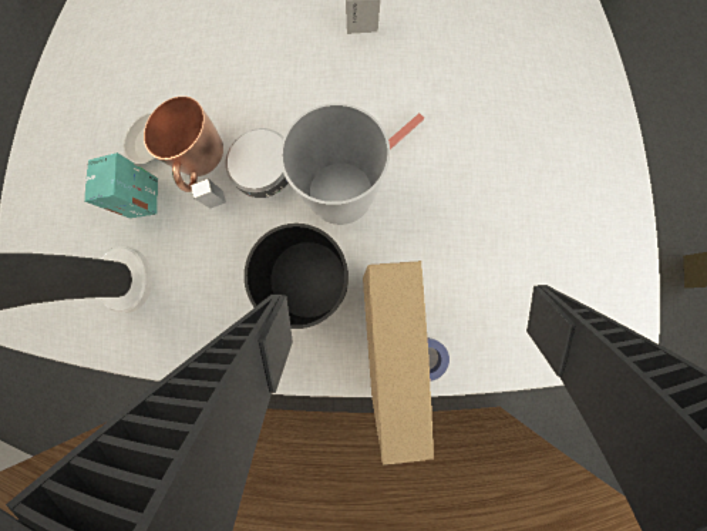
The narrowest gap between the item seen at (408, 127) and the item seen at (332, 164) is 3.9 centimeters.
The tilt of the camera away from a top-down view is 4°.
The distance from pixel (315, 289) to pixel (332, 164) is 15.8 centimeters.
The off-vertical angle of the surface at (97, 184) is 90°.
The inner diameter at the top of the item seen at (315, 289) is 9.6 centimeters.
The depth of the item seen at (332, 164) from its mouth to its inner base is 13.5 centimeters.
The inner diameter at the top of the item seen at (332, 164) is 9.4 centimeters.
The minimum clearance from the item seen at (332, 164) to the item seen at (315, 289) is 1.6 centimeters.
